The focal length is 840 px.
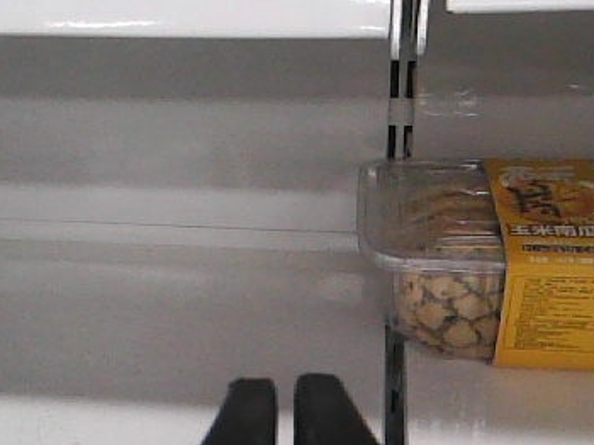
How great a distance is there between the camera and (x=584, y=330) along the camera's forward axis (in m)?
0.497

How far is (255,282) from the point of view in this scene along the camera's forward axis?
63.4cm

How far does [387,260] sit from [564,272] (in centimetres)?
9.8

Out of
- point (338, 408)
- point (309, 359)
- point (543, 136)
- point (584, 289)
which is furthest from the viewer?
point (543, 136)

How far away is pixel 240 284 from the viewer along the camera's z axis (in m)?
0.632

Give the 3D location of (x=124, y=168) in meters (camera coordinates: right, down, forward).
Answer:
(-0.136, -0.042, 0.657)

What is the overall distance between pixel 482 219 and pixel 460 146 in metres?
0.111

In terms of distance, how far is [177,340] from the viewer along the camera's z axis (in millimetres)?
571

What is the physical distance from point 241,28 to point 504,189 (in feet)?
1.137

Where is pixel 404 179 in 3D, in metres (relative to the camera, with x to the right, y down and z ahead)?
(0.075, -0.030, 0.586)

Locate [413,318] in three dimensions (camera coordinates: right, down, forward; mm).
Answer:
(73, 61, 530)

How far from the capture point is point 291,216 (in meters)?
0.659

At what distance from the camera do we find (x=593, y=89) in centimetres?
58.6

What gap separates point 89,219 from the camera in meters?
0.684

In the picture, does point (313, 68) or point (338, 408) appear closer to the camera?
point (338, 408)

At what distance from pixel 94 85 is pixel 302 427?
0.565 meters

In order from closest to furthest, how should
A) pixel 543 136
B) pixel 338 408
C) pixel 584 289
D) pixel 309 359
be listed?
pixel 338 408 < pixel 584 289 < pixel 309 359 < pixel 543 136

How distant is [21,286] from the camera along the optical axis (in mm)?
641

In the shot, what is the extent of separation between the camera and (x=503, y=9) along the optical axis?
22.0cm

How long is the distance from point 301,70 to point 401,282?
0.181 m

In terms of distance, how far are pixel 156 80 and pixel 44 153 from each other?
4.54 inches

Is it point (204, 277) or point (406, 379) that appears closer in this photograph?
point (406, 379)
